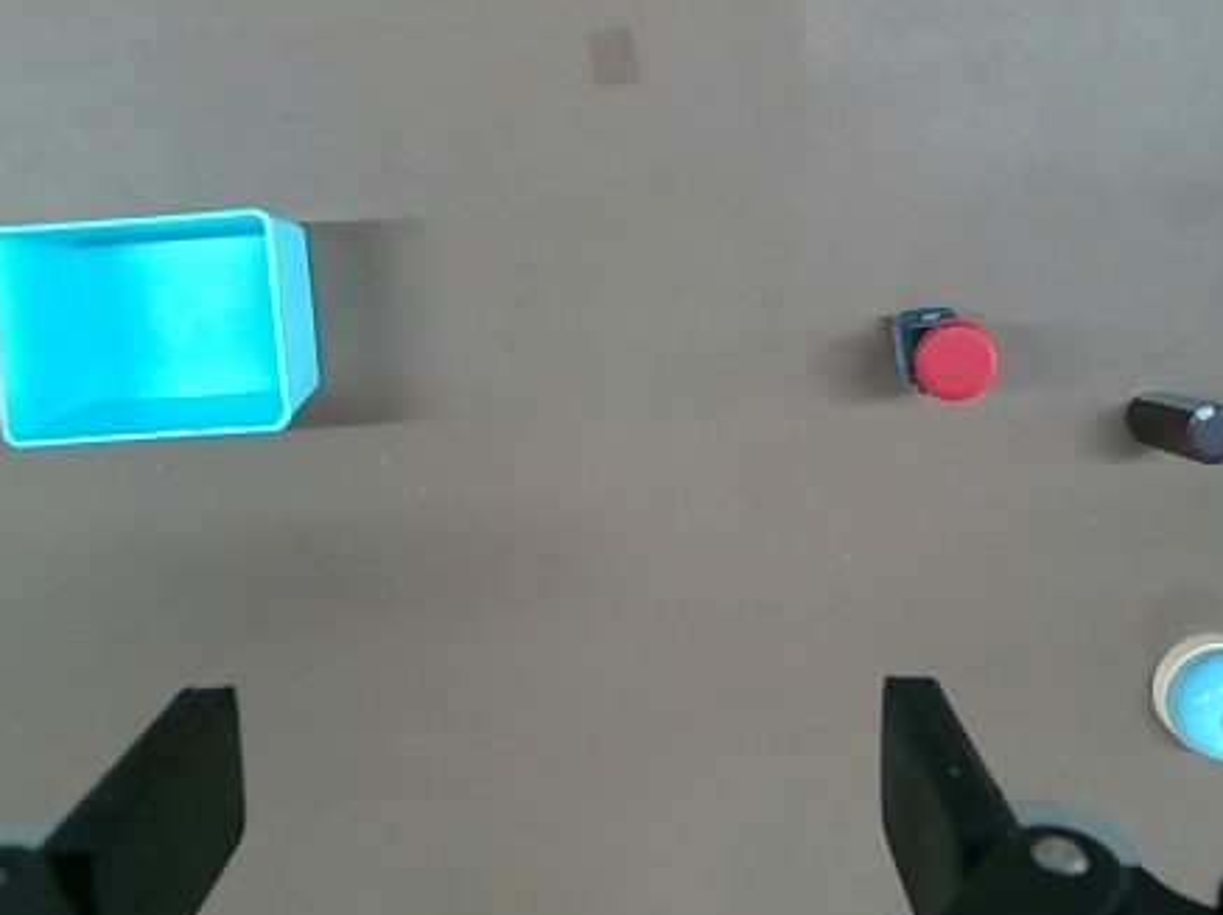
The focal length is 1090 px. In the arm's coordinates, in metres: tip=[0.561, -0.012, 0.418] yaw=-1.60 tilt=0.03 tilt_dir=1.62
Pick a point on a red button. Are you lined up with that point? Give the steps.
Red button: pixel (952, 356)
Where the gripper would land: (644, 341)
Offset right in the picture ≈ 0.147 m
Offset up in the picture ≈ 0.000 m
Picture right, in the arm's axes = (cos(yaw), sin(yaw)) = (cos(-1.60), sin(-1.60)) = (-0.029, -1.000)
Picture up, in the arm's axes = (-sin(yaw), cos(yaw)) = (1.000, -0.029)
Move = offset right * picture right + offset up * picture up = 0.147 * (-0.029, -1.000) + 0.000 * (1.000, -0.029) = (-0.004, -0.147) m
New position = tip + move = (0.561, -0.012) + (-0.004, -0.147) = (0.557, -0.159) m
Length of the move = sqrt((-0.004)^2 + (-0.147)^2) = 0.147 m
Lined up (within 0.02 m)? 0.147 >= 0.02, so no
